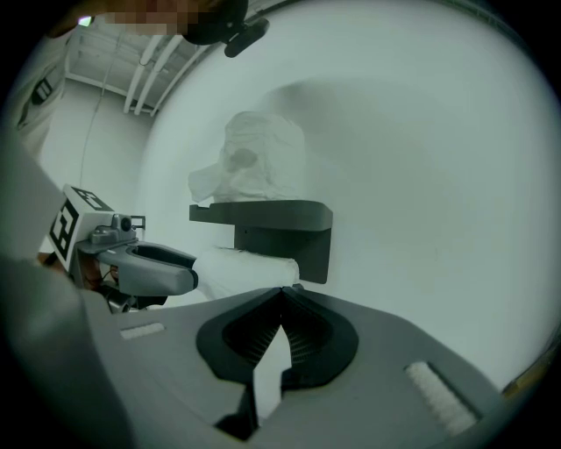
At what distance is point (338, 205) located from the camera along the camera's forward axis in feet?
0.546

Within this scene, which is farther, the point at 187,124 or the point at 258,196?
the point at 187,124

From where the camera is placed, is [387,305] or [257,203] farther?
[387,305]

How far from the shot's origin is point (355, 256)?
0.155m

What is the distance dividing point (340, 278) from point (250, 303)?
0.133 meters

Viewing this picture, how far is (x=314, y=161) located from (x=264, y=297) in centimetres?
18.2

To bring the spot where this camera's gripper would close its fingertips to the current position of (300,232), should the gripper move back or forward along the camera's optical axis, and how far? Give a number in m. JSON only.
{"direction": "forward", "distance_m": 0.079}

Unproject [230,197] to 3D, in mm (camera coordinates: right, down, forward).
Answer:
(-46, -22, 114)

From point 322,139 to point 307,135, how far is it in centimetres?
2.7

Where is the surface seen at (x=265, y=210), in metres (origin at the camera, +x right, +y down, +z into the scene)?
(-0.013, -0.009, 0.099)

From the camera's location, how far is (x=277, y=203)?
9.5 cm

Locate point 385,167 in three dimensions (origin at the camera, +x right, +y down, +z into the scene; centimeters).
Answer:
(13.5, -7.1, 14.0)

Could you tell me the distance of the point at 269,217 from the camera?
0.321 feet

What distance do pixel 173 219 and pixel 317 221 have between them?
49.5cm

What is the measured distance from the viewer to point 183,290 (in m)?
0.099

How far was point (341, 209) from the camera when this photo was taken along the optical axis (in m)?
0.165

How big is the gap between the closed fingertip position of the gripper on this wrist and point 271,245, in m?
0.101

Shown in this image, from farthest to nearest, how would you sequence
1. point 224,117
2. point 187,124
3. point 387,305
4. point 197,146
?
point 187,124
point 197,146
point 224,117
point 387,305

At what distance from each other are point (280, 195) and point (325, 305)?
93 mm

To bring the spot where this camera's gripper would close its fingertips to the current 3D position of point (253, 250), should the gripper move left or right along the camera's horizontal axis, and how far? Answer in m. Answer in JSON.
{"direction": "left", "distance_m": 0.041}

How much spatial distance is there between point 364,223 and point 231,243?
0.747 feet

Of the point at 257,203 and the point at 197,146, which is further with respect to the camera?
the point at 197,146

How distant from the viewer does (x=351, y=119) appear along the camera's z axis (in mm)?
157

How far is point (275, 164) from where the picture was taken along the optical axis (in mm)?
114

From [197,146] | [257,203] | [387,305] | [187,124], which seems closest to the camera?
[257,203]

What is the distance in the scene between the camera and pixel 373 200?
5.79 inches

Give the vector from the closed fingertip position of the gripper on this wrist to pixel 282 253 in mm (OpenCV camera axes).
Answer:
(8, -7, 90)
